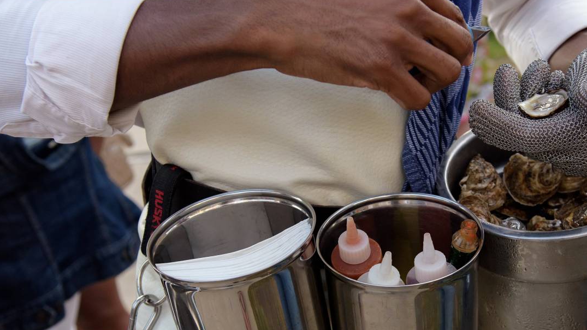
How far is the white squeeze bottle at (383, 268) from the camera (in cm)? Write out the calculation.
Edge pixels: (357, 279), (401, 279)
Physical size ≈ 5.2 cm
Apparent size = 401 - 357 = 44 px
Focal length ≈ 760 px
Distance = focal length × physical size / apparent size = 760 × 5.2 / 44 = 89.8 cm
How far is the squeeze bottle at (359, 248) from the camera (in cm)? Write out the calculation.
Edge pixels: (346, 224), (381, 260)
Physical size ≈ 6.2 cm
Apparent size = √((381 - 346)² + (260 - 224)²) = 50 px
Distance = focal length × physical size / apparent size = 760 × 6.2 / 50 = 94.2 cm
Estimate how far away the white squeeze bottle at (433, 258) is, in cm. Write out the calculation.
Edge pixels: (405, 282), (443, 254)
Physical size ≈ 5.8 cm
Apparent size = √((443 - 405)² + (282 - 254)²) = 47 px
Distance = focal length × physical size / apparent size = 760 × 5.8 / 47 = 93.8 cm
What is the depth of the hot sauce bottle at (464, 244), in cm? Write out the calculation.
Edge pixels: (477, 224), (450, 263)
Physical size ≈ 5.9 cm
Apparent size = √((477 - 450)² + (263 - 224)²) = 47 px
Distance = focal length × physical size / apparent size = 760 × 5.9 / 47 = 95.4 cm
